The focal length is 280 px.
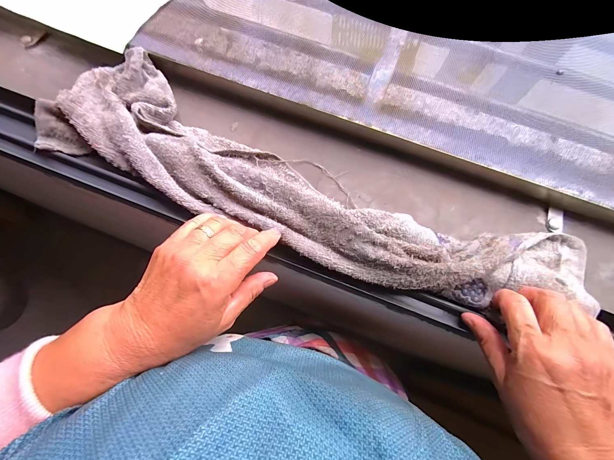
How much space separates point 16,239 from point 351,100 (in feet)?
4.75

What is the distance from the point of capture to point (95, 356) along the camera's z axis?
0.20 meters

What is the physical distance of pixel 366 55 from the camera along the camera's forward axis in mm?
360

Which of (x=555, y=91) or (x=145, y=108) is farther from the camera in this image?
(x=555, y=91)

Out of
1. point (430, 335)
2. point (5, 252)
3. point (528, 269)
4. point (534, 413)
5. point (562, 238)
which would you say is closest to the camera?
point (534, 413)

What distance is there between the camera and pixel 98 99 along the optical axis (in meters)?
0.32

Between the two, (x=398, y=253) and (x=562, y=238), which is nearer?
(x=398, y=253)

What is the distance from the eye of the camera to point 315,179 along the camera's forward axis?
322mm

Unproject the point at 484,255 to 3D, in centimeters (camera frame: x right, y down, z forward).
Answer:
(16.1, 2.3, 24.8)

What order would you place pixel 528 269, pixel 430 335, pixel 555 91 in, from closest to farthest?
pixel 528 269, pixel 555 91, pixel 430 335

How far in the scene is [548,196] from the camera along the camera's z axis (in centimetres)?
32.1

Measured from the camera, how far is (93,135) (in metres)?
0.29

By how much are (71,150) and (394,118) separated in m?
0.37

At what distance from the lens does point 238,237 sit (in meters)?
0.23

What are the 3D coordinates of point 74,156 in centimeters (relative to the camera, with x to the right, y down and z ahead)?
(-25.8, -8.1, 31.3)

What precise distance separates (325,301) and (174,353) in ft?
1.63

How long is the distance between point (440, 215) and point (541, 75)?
24.0 cm

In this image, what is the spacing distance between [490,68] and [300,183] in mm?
296

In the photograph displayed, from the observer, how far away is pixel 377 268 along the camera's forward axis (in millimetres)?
254

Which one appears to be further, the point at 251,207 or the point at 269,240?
the point at 251,207

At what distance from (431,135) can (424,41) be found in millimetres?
148

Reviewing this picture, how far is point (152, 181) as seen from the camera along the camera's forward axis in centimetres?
27.8

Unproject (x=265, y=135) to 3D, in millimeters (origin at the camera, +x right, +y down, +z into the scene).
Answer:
(-52, -119, 351)
